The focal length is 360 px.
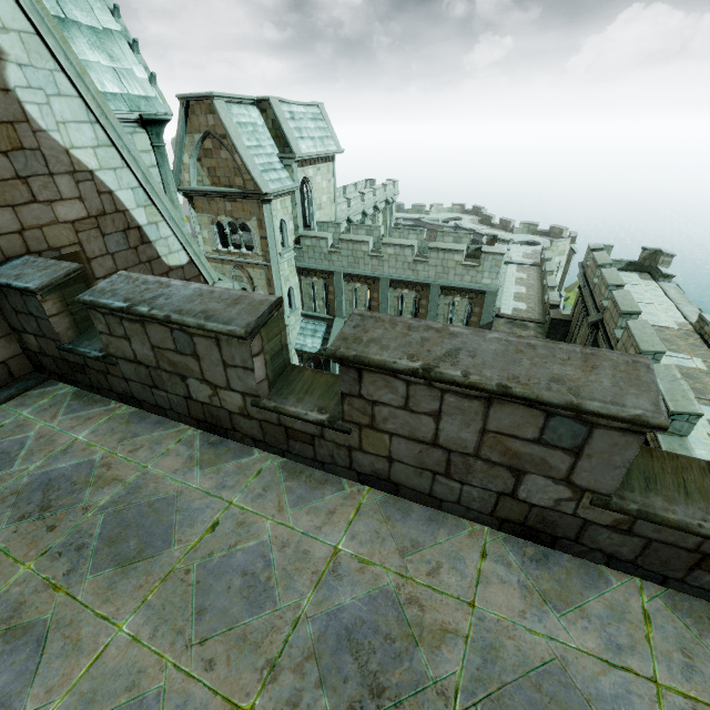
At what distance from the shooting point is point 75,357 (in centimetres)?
487

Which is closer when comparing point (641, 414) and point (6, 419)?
point (641, 414)

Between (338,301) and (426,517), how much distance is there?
21.5 metres

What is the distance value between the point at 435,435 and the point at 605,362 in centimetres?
139

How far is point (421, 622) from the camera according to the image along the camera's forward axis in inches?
107

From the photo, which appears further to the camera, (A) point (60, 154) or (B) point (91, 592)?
(A) point (60, 154)

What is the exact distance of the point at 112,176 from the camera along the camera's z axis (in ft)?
20.1

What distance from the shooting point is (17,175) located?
196 inches

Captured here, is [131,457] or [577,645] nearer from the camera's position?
[577,645]

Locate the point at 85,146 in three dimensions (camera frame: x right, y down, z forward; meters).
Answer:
(-4.30, -3.33, 5.68)

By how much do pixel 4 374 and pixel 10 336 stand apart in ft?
1.87

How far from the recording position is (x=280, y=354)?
3.88 meters

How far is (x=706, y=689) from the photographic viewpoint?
2.38 meters

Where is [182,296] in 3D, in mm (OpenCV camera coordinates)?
(-1892, -639, 3893)

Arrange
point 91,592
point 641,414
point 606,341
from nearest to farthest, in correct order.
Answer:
1. point 641,414
2. point 91,592
3. point 606,341

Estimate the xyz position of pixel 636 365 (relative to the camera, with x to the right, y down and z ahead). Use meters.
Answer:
(2.05, 0.08, 2.59)

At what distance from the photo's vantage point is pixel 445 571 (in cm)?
304

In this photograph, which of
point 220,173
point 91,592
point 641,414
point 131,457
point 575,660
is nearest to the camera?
point 641,414

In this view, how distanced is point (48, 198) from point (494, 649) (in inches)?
304

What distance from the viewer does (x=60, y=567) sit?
3.12 metres

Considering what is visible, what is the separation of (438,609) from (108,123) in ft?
26.5

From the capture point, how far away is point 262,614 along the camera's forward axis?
9.16 ft

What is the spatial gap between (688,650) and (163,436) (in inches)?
208
